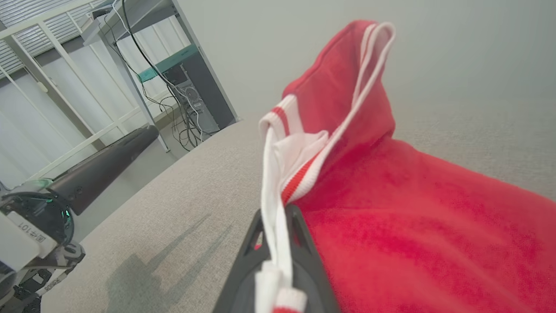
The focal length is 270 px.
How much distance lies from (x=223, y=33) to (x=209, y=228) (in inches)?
28.02

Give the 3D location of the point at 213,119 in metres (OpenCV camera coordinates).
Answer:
(-0.392, -0.217, 1.637)

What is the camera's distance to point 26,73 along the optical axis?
2.012 meters

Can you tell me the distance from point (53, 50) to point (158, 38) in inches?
31.34

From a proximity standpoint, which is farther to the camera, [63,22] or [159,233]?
[63,22]

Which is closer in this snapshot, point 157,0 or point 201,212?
point 201,212

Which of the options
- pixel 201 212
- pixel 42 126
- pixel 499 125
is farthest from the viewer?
pixel 42 126

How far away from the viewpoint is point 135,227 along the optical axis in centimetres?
38.5

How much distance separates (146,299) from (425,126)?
13.55 inches

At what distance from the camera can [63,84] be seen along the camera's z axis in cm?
216.1

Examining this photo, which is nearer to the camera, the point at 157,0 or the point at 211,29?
the point at 211,29

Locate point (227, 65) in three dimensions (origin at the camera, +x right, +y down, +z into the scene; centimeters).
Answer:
(-16.6, -29.2, 90.5)

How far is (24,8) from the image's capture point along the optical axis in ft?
6.396

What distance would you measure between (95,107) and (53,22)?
25.86 inches

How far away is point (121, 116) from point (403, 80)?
2.466 m

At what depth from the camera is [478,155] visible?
0.227m

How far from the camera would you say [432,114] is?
318mm

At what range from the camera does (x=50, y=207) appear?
178 millimetres

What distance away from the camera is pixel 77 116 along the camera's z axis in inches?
87.92

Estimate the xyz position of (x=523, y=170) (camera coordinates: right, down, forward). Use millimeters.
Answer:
(179, 10, 194)

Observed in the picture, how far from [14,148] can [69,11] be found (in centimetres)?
114.0

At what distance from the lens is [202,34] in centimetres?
89.9

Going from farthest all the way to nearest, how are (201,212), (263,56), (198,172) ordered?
1. (263,56)
2. (198,172)
3. (201,212)
